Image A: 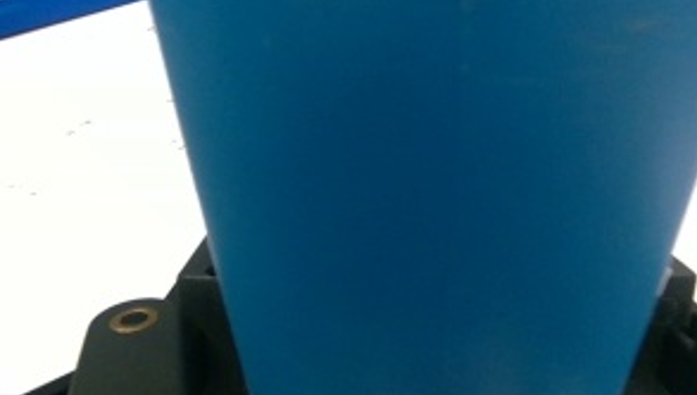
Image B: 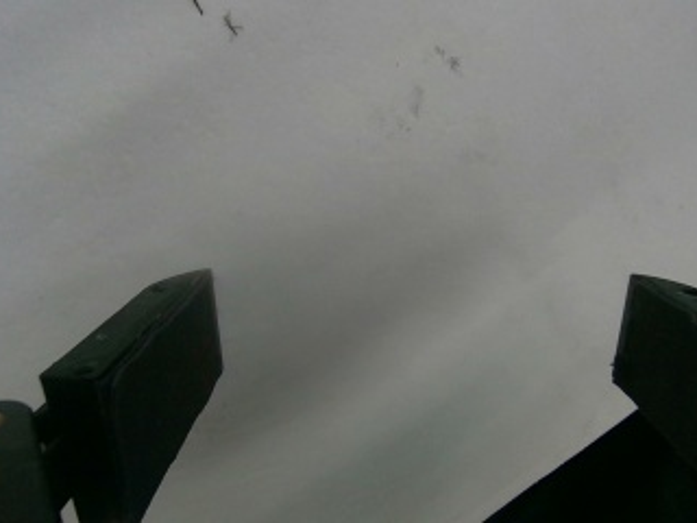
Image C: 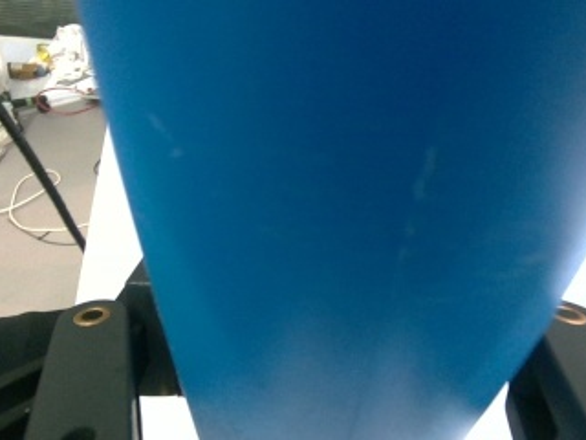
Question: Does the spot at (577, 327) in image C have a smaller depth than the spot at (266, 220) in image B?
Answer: yes

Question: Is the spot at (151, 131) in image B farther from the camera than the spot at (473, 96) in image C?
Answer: yes

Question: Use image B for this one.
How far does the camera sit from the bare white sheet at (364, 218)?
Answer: 5 inches

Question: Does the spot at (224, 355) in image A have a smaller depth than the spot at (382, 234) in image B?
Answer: yes

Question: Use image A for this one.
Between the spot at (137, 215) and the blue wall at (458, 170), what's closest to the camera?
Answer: the blue wall at (458, 170)

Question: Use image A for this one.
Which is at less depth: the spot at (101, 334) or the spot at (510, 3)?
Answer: the spot at (510, 3)

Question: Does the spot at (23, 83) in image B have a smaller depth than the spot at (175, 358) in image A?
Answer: no

